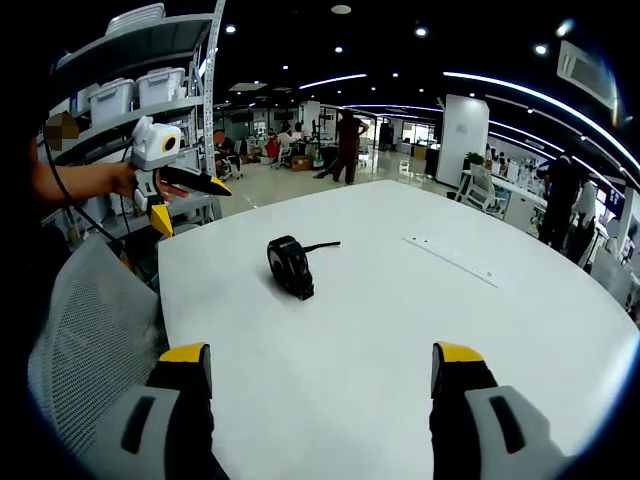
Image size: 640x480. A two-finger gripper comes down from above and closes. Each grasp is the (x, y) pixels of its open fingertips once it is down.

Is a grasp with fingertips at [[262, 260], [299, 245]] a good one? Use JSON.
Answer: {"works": true}

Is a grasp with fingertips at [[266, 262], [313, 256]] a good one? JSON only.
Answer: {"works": true}

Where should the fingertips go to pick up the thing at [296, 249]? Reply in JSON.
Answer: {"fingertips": [[269, 268], [307, 251]]}

